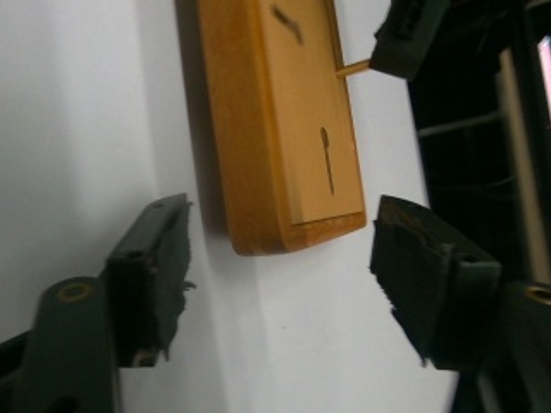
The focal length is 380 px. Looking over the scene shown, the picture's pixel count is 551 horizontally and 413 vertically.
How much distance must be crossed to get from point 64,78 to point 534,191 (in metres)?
1.343

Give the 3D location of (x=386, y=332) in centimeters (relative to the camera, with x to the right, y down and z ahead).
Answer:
(8.3, 9.6, 29.0)

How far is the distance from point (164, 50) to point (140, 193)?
53 millimetres

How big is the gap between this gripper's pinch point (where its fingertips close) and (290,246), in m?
0.009

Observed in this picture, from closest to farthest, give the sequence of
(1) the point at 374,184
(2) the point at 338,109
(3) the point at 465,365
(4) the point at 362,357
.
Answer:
(3) the point at 465,365, (2) the point at 338,109, (4) the point at 362,357, (1) the point at 374,184

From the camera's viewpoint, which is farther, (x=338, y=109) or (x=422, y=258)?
(x=338, y=109)

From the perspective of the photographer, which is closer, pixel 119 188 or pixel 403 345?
pixel 119 188

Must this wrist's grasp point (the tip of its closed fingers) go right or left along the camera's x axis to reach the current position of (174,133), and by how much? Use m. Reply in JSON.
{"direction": "left", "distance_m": 0.034}

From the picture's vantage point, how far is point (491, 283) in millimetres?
69

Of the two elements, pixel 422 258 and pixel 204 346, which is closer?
pixel 422 258

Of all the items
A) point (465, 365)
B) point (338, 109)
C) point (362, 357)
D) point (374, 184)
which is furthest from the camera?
point (374, 184)

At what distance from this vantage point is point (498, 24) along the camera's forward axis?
58.53 inches

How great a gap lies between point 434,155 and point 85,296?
1866mm

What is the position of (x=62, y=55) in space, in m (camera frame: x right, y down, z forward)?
(-0.057, -0.041, 0.096)

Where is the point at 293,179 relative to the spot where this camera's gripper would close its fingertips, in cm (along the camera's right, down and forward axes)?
(0.6, -1.5, 0.9)

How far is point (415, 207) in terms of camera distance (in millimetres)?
90

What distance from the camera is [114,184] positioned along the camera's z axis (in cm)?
10.5

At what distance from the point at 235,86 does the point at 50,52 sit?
5.2 cm

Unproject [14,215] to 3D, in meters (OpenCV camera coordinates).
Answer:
(-0.060, 0.002, 0.081)

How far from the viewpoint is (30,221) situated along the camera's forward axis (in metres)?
0.084

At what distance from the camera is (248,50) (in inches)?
4.49

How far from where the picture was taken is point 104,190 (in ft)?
0.334

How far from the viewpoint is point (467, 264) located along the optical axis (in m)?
0.068

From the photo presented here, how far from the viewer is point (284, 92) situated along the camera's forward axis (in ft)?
0.414

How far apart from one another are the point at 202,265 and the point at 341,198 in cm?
7.8

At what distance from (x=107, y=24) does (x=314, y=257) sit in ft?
0.478

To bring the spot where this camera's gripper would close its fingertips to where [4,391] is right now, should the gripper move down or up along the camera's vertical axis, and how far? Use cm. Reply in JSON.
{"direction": "down", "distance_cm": 2.2}
